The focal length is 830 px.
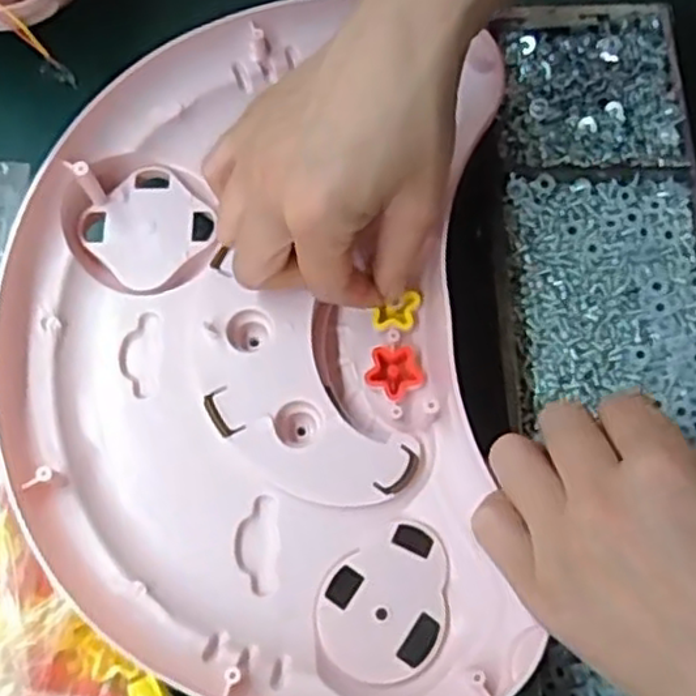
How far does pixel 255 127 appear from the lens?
355 mm

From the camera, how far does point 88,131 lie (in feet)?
1.31

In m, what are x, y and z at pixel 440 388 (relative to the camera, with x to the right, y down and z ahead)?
(0.044, 0.019, 0.395)

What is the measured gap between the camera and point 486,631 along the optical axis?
1.109 feet

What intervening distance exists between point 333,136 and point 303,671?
21.4 centimetres

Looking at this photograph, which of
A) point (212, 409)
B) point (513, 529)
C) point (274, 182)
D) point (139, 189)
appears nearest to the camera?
point (513, 529)

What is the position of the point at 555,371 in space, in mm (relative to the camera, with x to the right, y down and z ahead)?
(97, 11, 384)

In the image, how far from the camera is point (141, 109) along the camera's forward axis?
40.9 centimetres

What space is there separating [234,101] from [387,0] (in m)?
0.13

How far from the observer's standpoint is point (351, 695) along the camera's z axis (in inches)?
13.16

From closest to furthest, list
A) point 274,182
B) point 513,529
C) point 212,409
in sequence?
point 513,529, point 274,182, point 212,409

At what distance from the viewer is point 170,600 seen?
13.83 inches

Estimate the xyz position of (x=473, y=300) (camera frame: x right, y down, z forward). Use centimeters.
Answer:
(6.7, -2.5, 43.9)

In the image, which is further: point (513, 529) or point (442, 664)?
point (442, 664)

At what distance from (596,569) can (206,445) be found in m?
0.17

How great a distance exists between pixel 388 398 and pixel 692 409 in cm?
13.9

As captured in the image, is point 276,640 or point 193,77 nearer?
point 276,640

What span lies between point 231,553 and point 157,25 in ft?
1.21

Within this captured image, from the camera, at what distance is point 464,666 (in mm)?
335

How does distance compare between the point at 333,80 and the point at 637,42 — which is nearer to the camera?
the point at 333,80

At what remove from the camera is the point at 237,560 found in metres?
0.36

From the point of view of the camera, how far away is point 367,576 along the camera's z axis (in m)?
0.35

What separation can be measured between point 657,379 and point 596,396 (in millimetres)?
30
